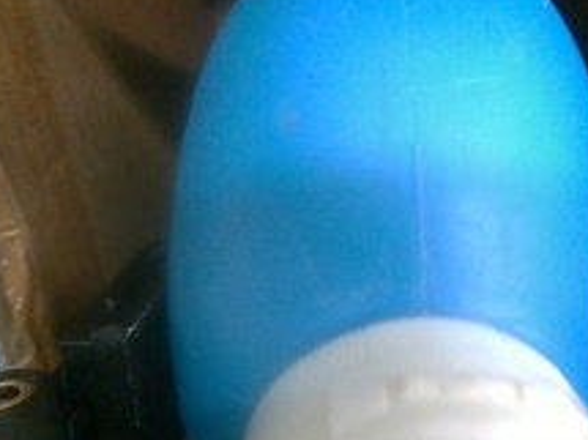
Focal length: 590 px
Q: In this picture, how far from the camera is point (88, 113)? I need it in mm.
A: approx. 94 mm
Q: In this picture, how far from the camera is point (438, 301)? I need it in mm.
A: approx. 63 mm
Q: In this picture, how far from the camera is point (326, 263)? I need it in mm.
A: approx. 64 mm
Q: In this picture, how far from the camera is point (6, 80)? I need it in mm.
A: approx. 72 mm
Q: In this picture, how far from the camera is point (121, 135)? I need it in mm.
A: approx. 106 mm
